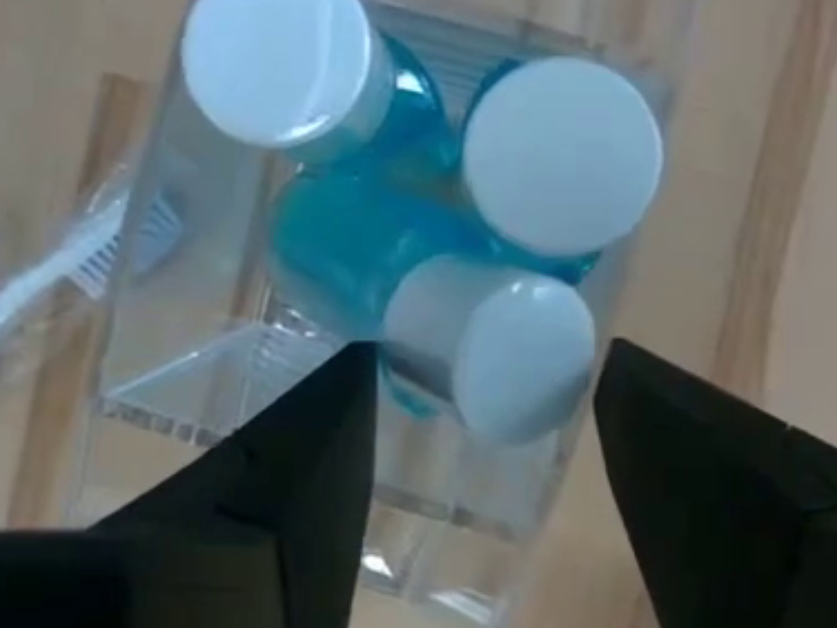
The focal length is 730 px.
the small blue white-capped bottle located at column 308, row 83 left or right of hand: Left
